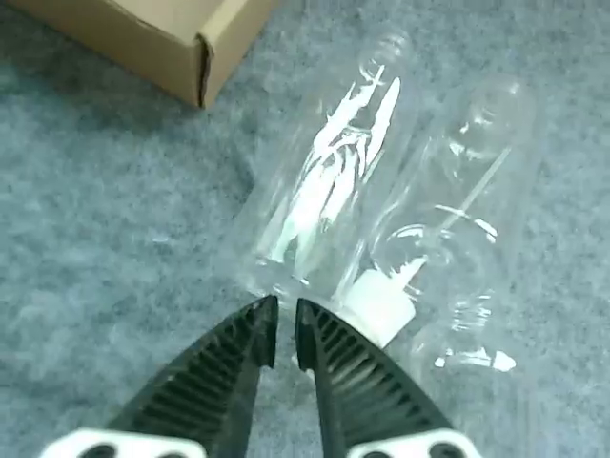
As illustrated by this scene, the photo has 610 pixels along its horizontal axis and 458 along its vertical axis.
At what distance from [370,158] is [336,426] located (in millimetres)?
111

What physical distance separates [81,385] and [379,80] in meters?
0.15

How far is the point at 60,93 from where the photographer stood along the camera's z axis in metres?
0.14

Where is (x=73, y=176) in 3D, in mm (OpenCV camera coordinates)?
(-78, -17, 138)

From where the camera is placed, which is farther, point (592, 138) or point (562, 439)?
point (592, 138)

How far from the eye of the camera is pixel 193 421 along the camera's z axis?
0.08 m

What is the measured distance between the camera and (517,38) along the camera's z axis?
21.4 centimetres

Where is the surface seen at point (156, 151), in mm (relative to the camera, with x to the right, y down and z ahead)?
(-55, -27, 148)

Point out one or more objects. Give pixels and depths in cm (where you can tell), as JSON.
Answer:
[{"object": "clear bottle", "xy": [324, 162]}, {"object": "capped bottle", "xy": [457, 191], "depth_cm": 17.6}]

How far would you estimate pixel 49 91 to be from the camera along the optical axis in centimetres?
14.4

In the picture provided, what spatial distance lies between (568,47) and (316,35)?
13.8 cm

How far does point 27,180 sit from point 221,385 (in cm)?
9.5

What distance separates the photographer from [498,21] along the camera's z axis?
214 mm

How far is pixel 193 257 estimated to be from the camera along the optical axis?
0.14 m

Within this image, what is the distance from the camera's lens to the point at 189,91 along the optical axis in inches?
5.87

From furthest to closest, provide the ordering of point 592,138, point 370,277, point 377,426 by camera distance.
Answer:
point 592,138
point 370,277
point 377,426

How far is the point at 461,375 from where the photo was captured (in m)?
0.15

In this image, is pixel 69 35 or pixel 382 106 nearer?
pixel 69 35
